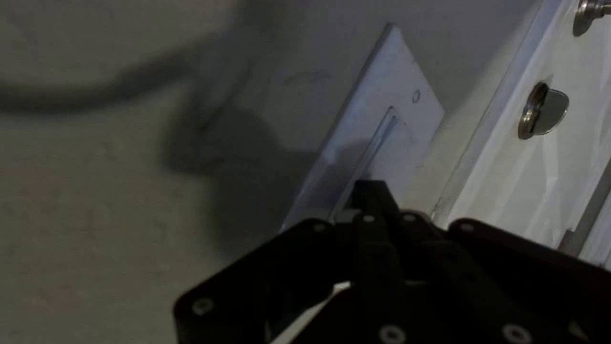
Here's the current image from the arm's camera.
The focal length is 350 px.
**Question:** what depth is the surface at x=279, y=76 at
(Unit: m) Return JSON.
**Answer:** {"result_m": 0.130}

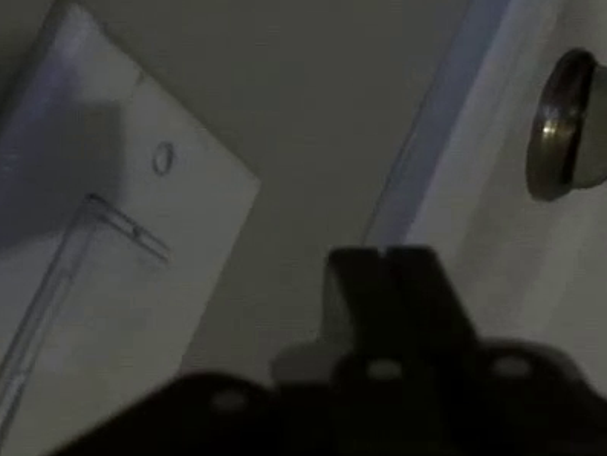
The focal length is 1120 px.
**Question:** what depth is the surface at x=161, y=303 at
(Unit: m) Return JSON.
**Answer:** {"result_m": 0.243}

